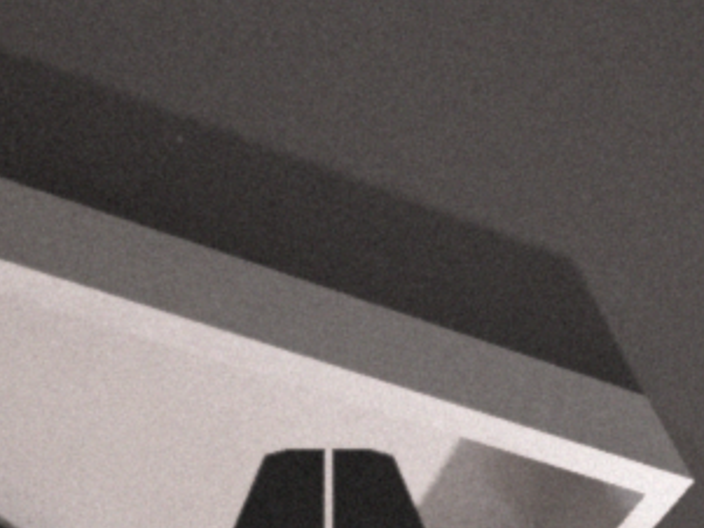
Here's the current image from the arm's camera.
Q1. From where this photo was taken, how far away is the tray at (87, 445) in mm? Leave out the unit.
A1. 135

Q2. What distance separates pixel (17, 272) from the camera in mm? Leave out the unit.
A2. 98

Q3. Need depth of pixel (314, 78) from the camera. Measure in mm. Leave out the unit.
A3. 109

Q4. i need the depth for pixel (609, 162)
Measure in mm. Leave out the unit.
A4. 117

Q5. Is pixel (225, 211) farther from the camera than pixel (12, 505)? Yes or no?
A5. no

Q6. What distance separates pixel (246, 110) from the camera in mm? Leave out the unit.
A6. 111

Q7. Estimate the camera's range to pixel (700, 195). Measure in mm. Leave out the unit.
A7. 120

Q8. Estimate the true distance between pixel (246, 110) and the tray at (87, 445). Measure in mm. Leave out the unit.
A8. 67

